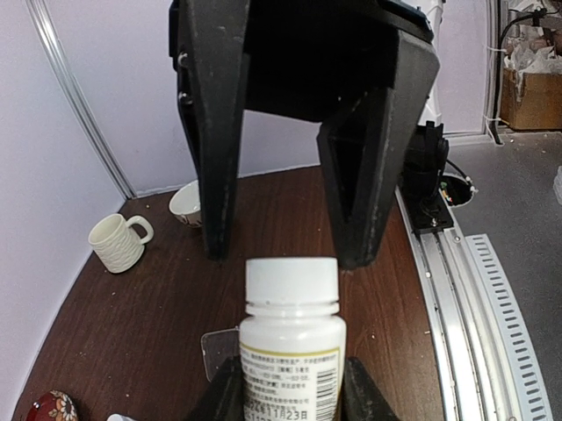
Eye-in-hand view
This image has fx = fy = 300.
more distant of pixel (147, 288) / pixel (492, 343)	pixel (147, 288)
point-to-point distance pixel (405, 217)–pixel (284, 10)	0.45 meters
point-to-point distance pixel (147, 288)–pixel (348, 226)	0.49 meters
camera range to pixel (351, 113)	0.11 meters
pixel (405, 217) depth value	0.47 meters
farther from camera (pixel (527, 217) vs pixel (284, 10))	pixel (527, 217)
line length pixel (351, 113) to pixel (492, 343)	0.34 meters
pixel (348, 226) camera range	0.10 meters
